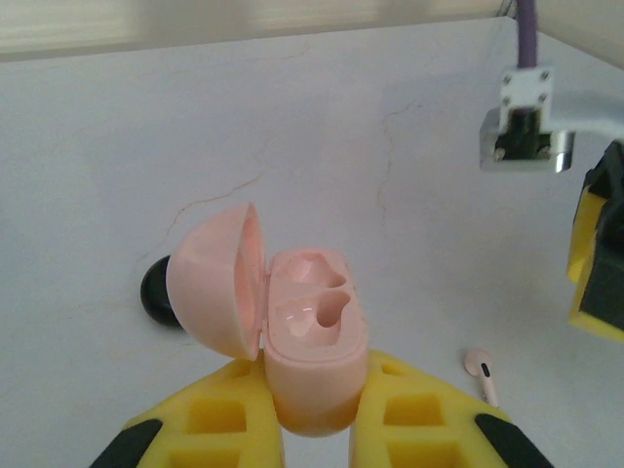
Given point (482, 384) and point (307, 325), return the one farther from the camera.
point (482, 384)
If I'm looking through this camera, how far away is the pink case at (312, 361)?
6.5 cm
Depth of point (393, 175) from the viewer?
34.7 cm
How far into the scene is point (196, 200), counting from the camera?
29.7 cm
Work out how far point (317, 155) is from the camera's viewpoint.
35.4 cm
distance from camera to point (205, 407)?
6.8 cm
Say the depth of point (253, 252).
9.1 cm
